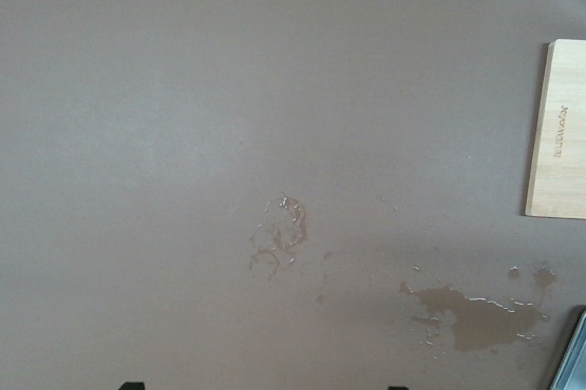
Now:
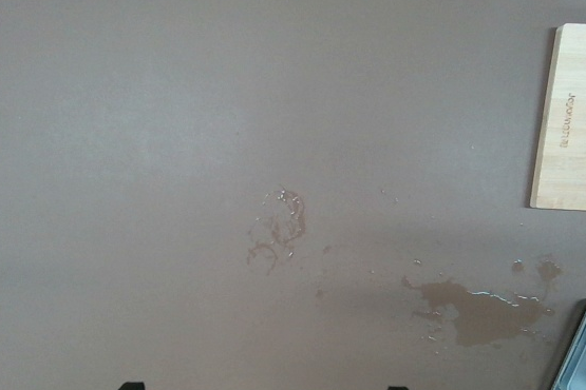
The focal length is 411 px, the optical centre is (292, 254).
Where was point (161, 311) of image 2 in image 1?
[164, 315]
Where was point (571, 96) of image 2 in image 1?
[564, 108]
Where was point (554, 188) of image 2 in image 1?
[549, 196]
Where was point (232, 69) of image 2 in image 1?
[237, 80]
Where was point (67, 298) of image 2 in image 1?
[72, 302]
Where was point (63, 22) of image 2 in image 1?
[74, 35]
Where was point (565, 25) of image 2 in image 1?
[557, 41]
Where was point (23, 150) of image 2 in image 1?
[33, 157]
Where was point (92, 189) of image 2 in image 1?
[99, 195]
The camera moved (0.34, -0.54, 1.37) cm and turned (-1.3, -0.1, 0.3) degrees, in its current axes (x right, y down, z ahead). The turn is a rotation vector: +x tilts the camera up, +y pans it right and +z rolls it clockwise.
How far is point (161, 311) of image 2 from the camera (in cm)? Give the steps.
In image 1: (164, 315)
Lens distortion: small
With the camera's turn undone = (164, 315) rotated by (1.3, 0.1, -0.3) degrees = (165, 306)
Disparity in y = 306 - 311 = -5 px, too small to triangulate
Depth by eye ≈ 61.1 cm
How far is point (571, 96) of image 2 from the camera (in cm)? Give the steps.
In image 1: (564, 108)
Lens distortion: small
With the camera's turn undone = (564, 108) rotated by (1.3, 0.1, -0.3) degrees = (567, 96)
Disparity in x = 567 - 571 = -4 px, too small to triangulate
Depth by eye ≈ 54.6 cm
